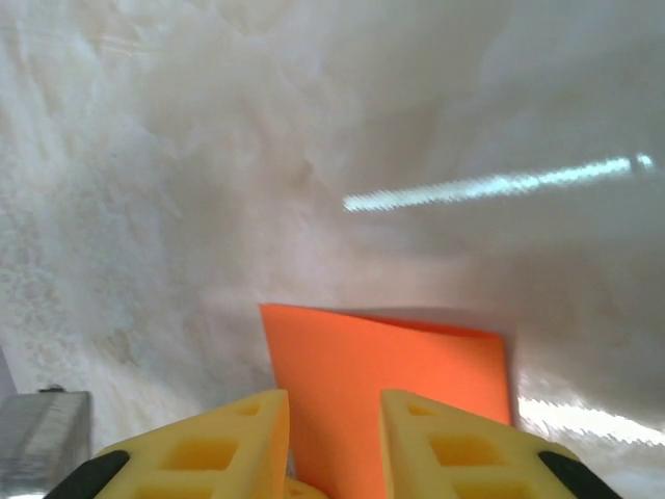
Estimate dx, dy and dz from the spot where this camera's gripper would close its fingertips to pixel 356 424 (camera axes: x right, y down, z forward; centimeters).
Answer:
(0.8, 2.3, 4.6)

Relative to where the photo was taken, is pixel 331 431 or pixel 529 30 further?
pixel 331 431

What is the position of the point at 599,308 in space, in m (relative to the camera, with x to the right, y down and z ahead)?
(0.055, 0.011, 0.084)

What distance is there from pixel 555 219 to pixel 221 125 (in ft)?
0.36

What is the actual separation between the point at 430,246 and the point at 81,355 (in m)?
0.33

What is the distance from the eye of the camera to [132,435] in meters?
0.30

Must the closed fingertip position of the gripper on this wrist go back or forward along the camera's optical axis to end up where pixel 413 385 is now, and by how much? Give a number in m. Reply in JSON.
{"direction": "forward", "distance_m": 0.027}

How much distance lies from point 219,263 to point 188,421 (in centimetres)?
10.0

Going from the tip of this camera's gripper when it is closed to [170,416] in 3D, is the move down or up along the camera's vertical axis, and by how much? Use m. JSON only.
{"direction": "down", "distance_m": 0.061}

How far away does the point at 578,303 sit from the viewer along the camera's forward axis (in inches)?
3.40

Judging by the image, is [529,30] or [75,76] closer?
[529,30]

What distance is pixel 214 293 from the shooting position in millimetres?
176

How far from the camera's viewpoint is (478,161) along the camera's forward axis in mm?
92

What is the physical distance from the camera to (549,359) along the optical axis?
0.306ft

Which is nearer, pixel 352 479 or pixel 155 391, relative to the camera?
pixel 352 479

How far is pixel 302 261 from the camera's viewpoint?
0.14 metres

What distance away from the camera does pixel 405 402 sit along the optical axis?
0.08 metres

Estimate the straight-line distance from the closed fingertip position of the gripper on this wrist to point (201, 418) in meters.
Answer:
0.03

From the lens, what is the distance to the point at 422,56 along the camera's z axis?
0.09 m

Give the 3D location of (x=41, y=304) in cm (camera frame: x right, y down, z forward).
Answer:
(-26.5, 4.5, 36.6)

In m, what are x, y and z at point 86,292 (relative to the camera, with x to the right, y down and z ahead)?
(-0.170, 0.027, 0.279)

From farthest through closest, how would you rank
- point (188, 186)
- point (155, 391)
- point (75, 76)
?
1. point (155, 391)
2. point (75, 76)
3. point (188, 186)

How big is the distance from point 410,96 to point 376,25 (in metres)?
0.02

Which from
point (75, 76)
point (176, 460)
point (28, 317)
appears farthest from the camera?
point (28, 317)

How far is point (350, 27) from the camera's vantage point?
0.340 ft

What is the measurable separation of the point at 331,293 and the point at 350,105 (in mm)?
57

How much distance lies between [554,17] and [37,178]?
0.32 meters
